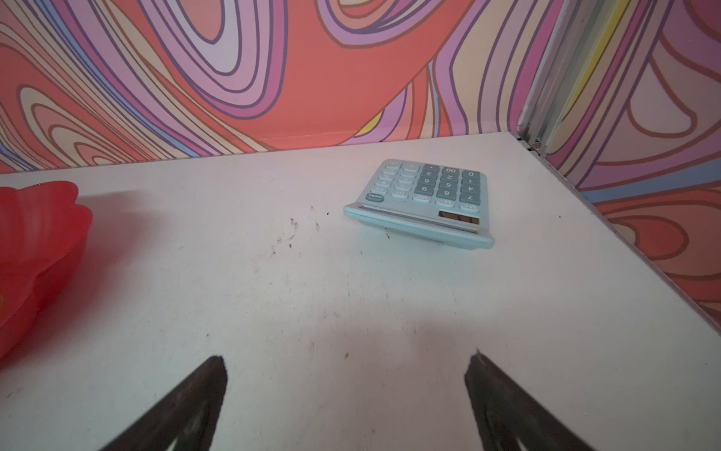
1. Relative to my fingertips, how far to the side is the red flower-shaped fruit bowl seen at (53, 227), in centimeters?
left: 28.6
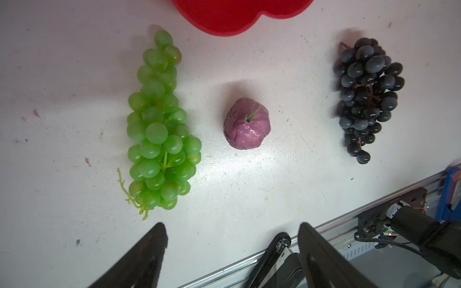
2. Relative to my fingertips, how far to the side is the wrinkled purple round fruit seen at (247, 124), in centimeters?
right: 1.8
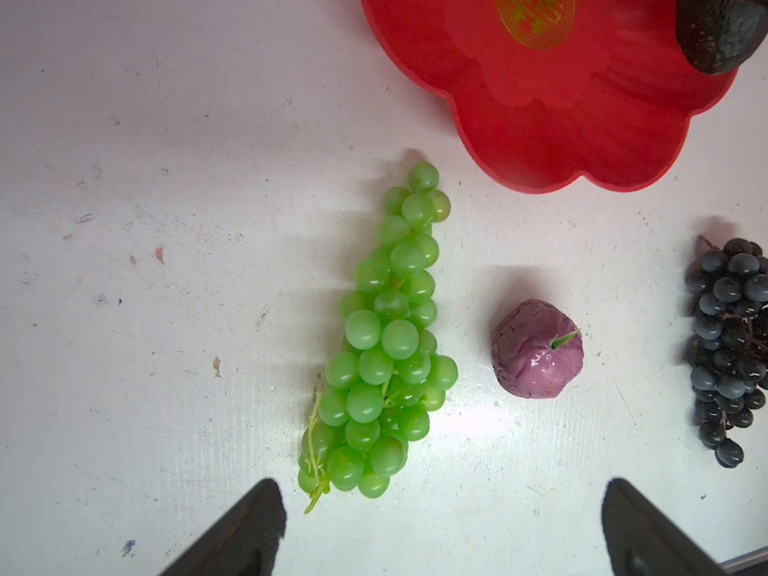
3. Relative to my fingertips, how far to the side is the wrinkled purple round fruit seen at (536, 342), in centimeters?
right: 5.7
